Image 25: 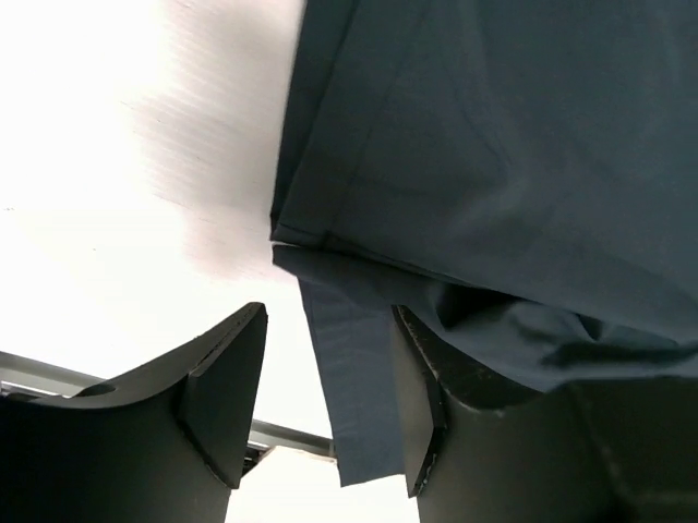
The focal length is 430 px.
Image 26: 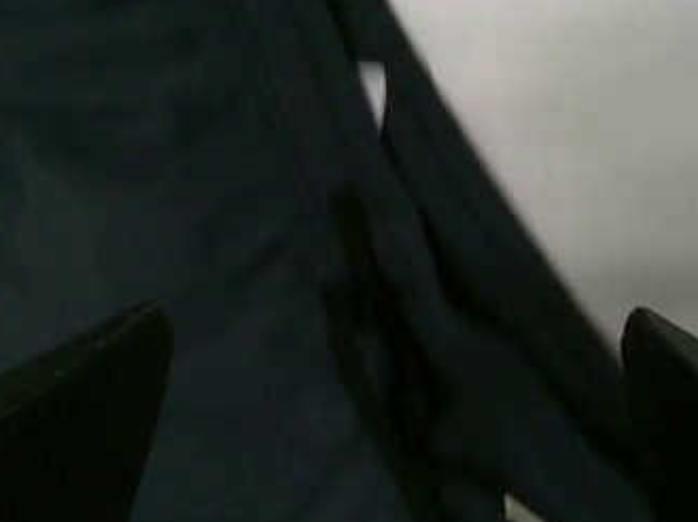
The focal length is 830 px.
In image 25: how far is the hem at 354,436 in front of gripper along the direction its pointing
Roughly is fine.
2 centimeters from the fingertips.
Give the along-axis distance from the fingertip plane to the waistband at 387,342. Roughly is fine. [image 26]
Around 8 centimeters forward.
